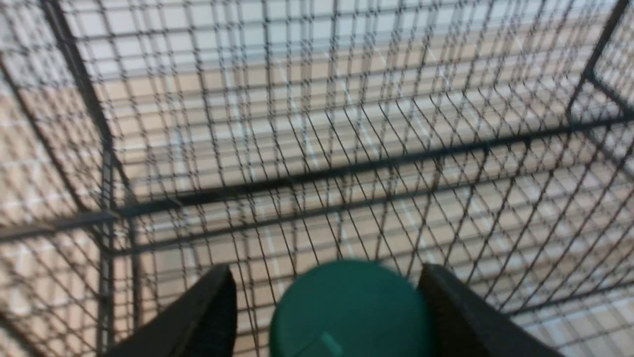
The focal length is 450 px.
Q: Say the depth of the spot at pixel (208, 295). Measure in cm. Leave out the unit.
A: 9.5
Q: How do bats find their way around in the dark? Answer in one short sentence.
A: Most bats use echolocation, listening for the echoes of their own calls.
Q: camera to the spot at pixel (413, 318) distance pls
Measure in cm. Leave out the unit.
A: 10.0
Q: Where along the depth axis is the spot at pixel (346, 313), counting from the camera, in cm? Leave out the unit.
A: 10.0
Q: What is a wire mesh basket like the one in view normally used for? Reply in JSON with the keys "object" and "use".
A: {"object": "wire mesh basket", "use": "holding and organizing items"}
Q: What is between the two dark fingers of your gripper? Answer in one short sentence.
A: A rounded green object is between the gripper's fingers.
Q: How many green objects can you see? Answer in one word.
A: One
